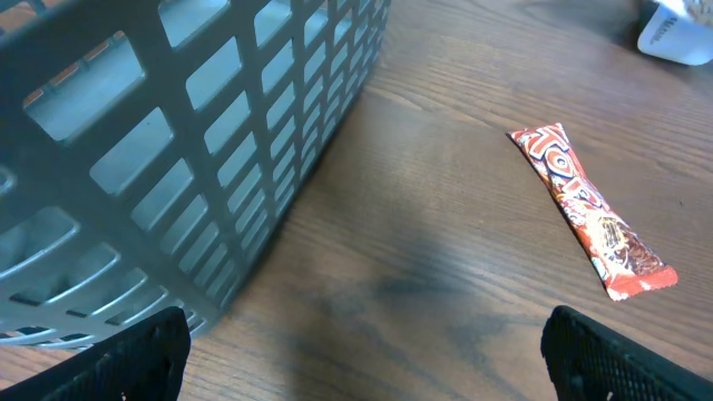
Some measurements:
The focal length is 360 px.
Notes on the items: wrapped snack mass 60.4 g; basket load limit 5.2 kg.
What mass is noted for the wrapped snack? The wrapped snack's noted mass is 60.4 g.
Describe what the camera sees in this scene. A grey plastic basket with slotted sides stands on a dark wooden surface at the left. A bar in a red and white wrapper lies on the wood at the right, and part of a white object shows in the top right corner. Two black gripper tips poke in at the bottom corners.
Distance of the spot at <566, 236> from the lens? 30.6 cm
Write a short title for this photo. Wrapped bar beside a grey basket
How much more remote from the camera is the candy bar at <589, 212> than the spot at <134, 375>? 22.2 cm
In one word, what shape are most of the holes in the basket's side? Rectangular
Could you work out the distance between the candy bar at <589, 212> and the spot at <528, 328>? 11.3 cm
